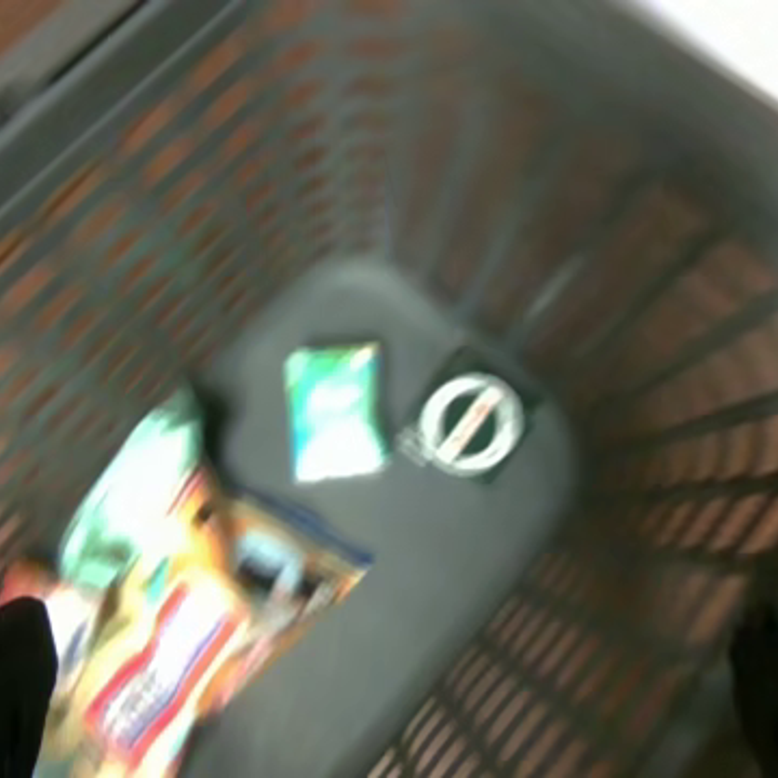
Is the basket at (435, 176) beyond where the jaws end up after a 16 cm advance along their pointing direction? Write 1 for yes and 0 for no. 1
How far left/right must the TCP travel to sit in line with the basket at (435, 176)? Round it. 2 cm right
